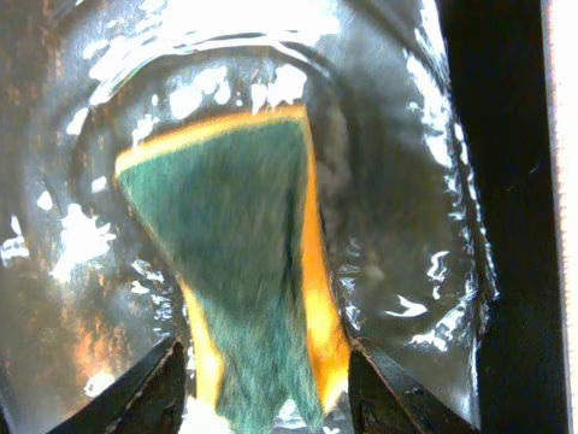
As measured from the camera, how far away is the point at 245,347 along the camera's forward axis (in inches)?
4.32

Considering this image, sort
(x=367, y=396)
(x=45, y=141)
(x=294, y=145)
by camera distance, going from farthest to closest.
(x=45, y=141)
(x=294, y=145)
(x=367, y=396)

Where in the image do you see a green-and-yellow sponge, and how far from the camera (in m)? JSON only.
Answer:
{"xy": [233, 229], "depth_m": 0.104}

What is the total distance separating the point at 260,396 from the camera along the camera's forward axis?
0.366 feet

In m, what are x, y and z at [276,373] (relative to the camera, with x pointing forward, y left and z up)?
(0.112, 0.004, -0.045)

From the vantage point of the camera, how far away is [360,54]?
0.13 metres

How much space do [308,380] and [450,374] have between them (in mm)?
64

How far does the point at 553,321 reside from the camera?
0.10m

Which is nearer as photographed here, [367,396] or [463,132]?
[367,396]

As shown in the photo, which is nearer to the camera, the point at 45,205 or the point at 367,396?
the point at 367,396

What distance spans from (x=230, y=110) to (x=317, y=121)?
29 millimetres

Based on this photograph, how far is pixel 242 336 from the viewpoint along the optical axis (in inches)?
4.30

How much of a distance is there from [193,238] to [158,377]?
4.0 cm

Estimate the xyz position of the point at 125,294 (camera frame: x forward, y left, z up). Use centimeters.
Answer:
(13.5, 5.8, -2.8)

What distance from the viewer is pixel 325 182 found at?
0.436ft

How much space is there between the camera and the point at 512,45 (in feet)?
0.32

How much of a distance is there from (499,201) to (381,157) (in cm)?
3.8

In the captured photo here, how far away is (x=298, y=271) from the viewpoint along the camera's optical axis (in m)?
0.11
